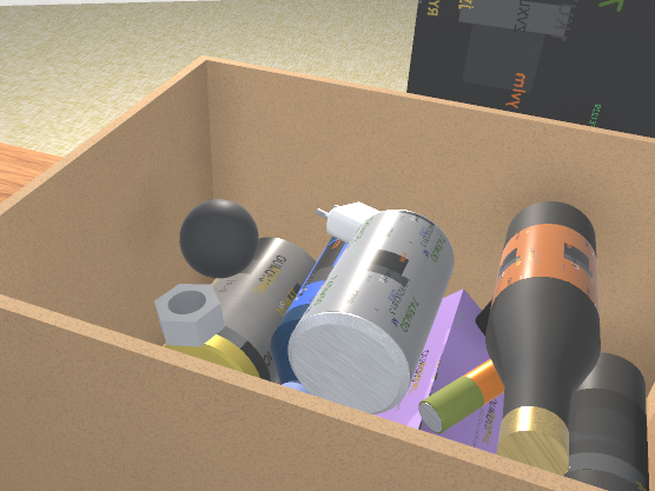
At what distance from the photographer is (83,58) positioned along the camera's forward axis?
271.4cm

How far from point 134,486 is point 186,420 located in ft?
0.25

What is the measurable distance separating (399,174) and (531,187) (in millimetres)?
96

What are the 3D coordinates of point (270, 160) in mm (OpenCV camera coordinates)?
(-47, -70, 577)

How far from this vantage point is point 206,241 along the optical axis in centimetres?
47.4

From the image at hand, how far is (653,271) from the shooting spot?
51.7cm

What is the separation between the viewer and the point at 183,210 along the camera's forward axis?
1.866 feet

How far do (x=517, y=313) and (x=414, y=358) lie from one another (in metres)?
0.06

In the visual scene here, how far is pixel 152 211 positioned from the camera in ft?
1.71

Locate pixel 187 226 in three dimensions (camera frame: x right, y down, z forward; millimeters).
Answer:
(-96, -13, 483)

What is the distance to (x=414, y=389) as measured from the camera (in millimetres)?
455

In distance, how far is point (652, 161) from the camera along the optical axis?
0.47 meters

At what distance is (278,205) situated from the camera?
23.61 inches

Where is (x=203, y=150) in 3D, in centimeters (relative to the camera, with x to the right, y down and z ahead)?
(-10.2, -7.9, 57.7)

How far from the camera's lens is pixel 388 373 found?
0.35m
